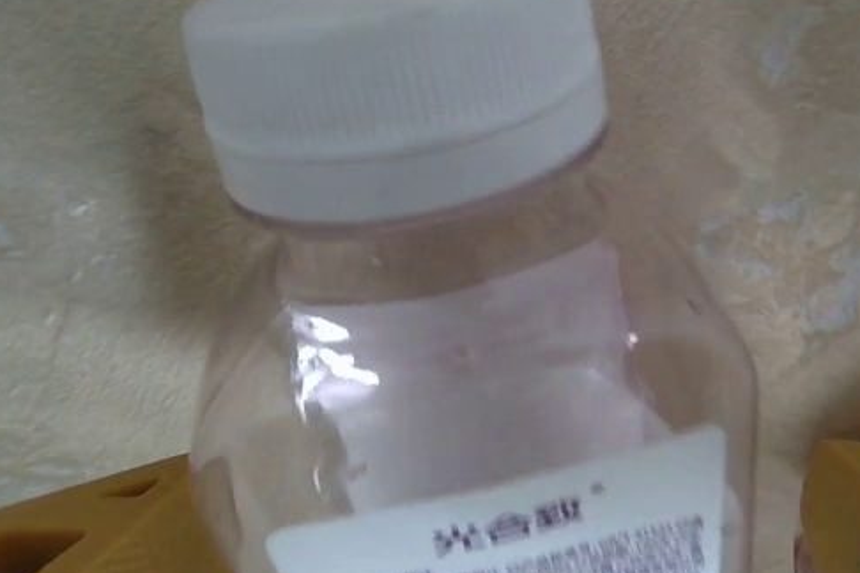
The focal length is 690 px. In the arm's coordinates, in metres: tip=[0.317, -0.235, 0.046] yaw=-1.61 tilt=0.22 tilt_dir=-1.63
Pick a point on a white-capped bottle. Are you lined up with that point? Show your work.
White-capped bottle: pixel (475, 437)
Where the gripper would land: (515, 477)
Offset right in the picture ≈ -0.008 m
Offset up in the picture ≈ 0.019 m
Picture right, in the arm's axes = (cos(yaw), sin(yaw)) = (cos(-1.61), sin(-1.61)) = (-0.039, -0.999)
Picture up, in the arm's axes = (-sin(yaw), cos(yaw)) = (0.999, -0.039)
Move = offset right × picture right + offset up × picture up = -0.008 × (-0.039, -0.999) + 0.019 × (0.999, -0.039) = (0.019, 0.007) m
Goal = tip + move = (0.317, -0.235) + (0.019, 0.007) = (0.336, -0.228) m
Length of the move = √(0.019² + 0.007²) = 0.02025 m
Lined up (within 0.02 m)? 0.02025 ≥ 0.02, so no
